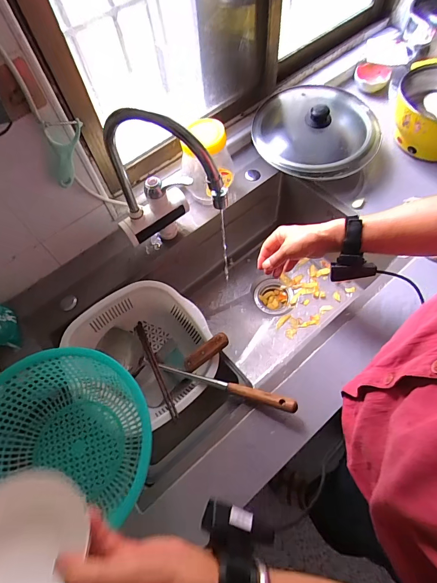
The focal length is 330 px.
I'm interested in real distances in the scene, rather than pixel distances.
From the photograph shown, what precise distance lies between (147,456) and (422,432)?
394 mm

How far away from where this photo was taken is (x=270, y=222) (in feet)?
3.091

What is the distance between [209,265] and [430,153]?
0.590 m

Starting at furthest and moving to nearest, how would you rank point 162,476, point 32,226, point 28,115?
point 32,226
point 162,476
point 28,115

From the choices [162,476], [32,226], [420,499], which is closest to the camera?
[420,499]

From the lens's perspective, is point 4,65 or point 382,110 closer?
point 4,65

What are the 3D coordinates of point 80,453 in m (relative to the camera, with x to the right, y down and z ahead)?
(-0.225, 0.265, 0.547)

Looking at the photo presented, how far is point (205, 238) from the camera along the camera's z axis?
2.552 feet

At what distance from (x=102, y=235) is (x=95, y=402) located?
37.4 centimetres

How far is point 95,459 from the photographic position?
542 mm

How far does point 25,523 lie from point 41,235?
1.652 ft

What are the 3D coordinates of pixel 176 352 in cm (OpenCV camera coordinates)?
(-8.9, 12.8, 70.2)

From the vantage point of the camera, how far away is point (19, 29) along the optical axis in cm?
43.4

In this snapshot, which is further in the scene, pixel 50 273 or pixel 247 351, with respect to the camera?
pixel 247 351

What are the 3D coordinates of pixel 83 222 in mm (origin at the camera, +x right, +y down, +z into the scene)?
(-284, -145, 702)

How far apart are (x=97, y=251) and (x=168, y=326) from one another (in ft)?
0.785

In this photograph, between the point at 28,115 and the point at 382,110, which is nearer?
the point at 28,115

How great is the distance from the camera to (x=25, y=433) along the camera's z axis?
21.64 inches

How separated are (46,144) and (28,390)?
39.9 cm

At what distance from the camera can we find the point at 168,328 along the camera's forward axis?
0.745 metres

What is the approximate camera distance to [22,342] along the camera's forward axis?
0.663m

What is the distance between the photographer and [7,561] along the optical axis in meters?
0.296

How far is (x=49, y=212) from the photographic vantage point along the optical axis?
0.630 meters
